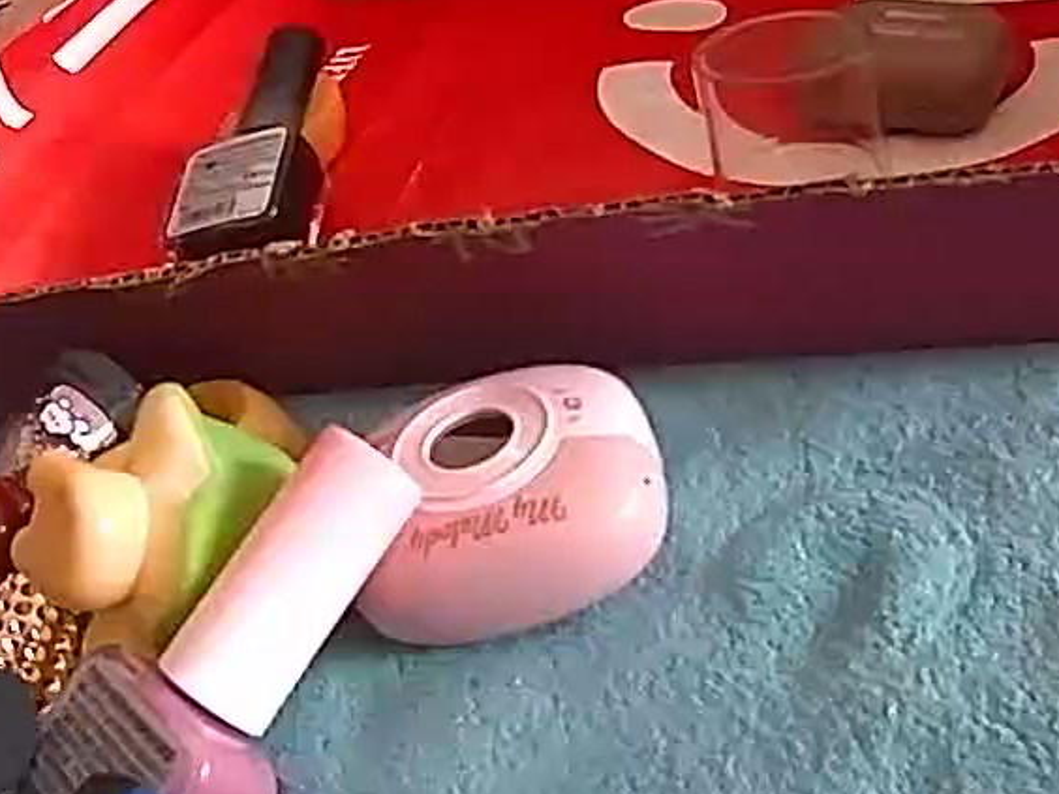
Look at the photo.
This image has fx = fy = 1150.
- Is the pink case at [515, 503] over 2 cm wide? Write 1 for yes and 0 for no.
- 1
- From the camera's view, compared with the lilac polish bottle, is the pink case at [515, 503] right or left?
- right
- To get to the pink case at [515, 503], what vertical direction in the photo does the lilac polish bottle need to move in?
- up
